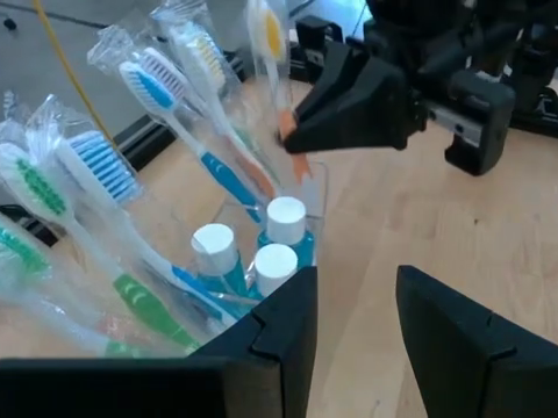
[request] The toothbrush @ (31,186) is how far from the camera?
[reply] Close to 123 mm.
[request] How far should you strafe to line up with the brush @ (158,87)?
[reply] My estimate is 95 mm to the left.
[request] State whether the toothbrush @ (31,186) appears left or right of the gripper.
[reply] I'd say left.
[request] Would the gripper still be short of the brush @ (158,87) after advancing 160 mm in the direction it points?
[reply] nope
[request] need the TCP aimed at the brush @ (158,87), camera frame up or down?
[reply] The answer is up.
